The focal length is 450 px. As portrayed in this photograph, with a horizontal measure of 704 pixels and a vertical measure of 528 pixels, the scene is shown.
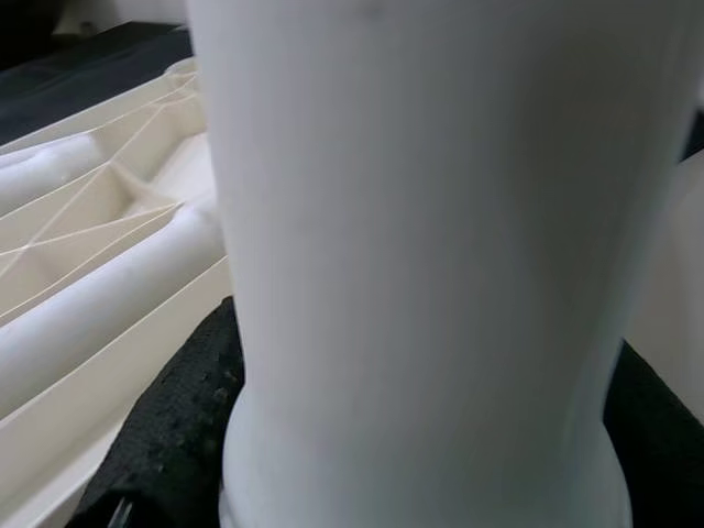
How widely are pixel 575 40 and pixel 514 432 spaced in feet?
0.16

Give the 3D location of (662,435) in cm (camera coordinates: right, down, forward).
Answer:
(4.3, 2.5, 6.3)

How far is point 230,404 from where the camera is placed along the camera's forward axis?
0.07 m

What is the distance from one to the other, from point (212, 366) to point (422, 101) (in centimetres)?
4.9

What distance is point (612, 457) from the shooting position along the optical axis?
0.07 metres

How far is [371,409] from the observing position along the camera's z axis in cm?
6.0

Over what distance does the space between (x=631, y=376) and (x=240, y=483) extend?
6.2 centimetres

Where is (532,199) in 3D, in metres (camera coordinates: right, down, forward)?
(0.020, -0.007, 0.051)

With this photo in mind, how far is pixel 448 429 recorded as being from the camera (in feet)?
0.20

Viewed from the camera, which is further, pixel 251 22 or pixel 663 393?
pixel 663 393

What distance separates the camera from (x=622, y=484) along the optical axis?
0.07 meters

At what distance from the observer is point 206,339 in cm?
7.4

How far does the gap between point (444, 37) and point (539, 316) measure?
0.114ft

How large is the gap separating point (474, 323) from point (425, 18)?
3.5 centimetres

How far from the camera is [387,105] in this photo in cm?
4.8

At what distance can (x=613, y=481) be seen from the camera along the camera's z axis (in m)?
0.07

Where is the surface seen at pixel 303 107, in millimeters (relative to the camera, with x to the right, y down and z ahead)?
(-6, -17, 49)

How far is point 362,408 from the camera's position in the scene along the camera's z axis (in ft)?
0.20

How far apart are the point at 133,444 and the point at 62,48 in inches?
35.90

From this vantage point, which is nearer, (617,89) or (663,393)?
(617,89)
